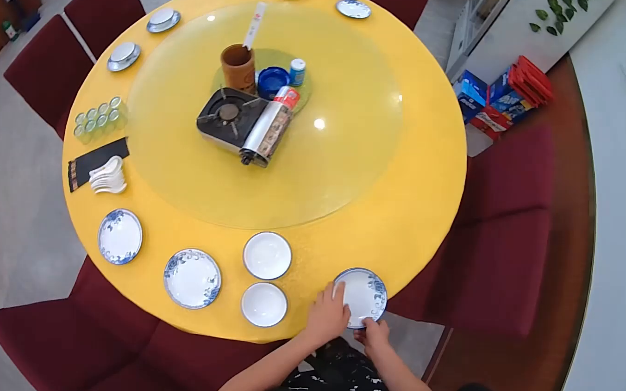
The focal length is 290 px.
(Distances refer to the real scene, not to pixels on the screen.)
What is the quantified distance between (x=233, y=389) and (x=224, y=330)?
0.952 ft

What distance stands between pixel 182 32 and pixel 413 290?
1.404 metres

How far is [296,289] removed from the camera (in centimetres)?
72.5

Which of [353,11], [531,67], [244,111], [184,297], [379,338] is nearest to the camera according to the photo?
[379,338]

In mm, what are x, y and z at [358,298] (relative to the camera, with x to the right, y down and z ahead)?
(120, 272, 717)

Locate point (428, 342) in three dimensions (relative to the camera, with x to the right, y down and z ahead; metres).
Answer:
(0.665, 0.845, 1.397)

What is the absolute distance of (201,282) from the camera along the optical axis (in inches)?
27.31

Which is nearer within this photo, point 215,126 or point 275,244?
point 275,244

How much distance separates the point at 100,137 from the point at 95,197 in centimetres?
22.7

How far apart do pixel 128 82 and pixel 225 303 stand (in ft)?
2.895

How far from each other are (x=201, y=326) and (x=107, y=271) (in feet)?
1.059

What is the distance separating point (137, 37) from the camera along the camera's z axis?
939 millimetres

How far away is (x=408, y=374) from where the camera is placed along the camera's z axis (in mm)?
477

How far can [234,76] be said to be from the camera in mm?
737

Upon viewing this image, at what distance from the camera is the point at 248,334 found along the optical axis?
678 mm

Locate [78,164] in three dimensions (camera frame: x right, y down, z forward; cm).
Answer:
(-80.4, -10.4, 73.5)

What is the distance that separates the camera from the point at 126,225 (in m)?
0.696

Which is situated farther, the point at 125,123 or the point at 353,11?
the point at 353,11

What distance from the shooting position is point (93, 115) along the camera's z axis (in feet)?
2.446

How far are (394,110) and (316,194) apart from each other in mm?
356

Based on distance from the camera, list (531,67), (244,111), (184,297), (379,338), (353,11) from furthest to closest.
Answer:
1. (531,67)
2. (353,11)
3. (244,111)
4. (184,297)
5. (379,338)

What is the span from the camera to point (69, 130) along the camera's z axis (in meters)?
0.755

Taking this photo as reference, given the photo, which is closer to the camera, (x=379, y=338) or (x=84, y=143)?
(x=379, y=338)
